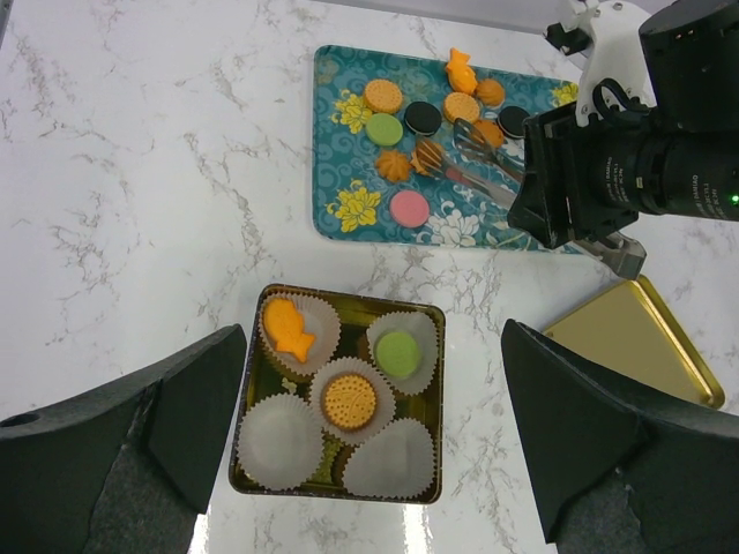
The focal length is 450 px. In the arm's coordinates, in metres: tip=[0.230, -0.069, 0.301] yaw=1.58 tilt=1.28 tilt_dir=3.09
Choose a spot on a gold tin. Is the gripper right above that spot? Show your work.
Gold tin: pixel (358, 311)
Spot straight below the gripper: (309, 413)
Offset right in the image ≈ 0.041 m
Offset up in the image ≈ 0.095 m
Image right, in the arm's axes = (cos(yaw), sin(yaw)) = (cos(1.58), sin(1.58)) = (-0.009, 1.000)
Image up, in the arm's axes = (-sin(yaw), cos(yaw)) = (-1.000, -0.009)
Move = offset right · image right + offset up · image up = 0.041 · (-0.009, 1.000) + 0.095 · (-1.000, -0.009) = (-0.095, 0.040) m
Target = tip + move = (0.230, -0.069) + (-0.095, 0.040) = (0.135, -0.029) m
Distance to move = √((-0.095)² + 0.040²) = 0.103 m
Lined up (within 0.02 m)? 0.103 ≥ 0.02, so no
